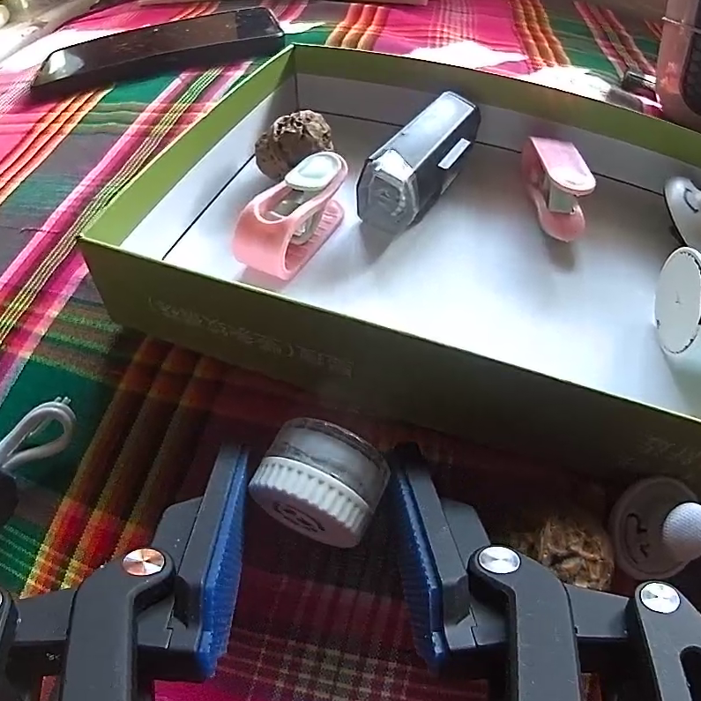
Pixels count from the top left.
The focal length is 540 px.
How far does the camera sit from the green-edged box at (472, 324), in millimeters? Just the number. 156
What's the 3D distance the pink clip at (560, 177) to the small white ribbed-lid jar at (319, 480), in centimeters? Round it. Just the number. 13
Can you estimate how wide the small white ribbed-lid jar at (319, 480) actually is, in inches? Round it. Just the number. 1
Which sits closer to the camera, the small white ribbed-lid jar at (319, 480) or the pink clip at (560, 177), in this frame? small white ribbed-lid jar
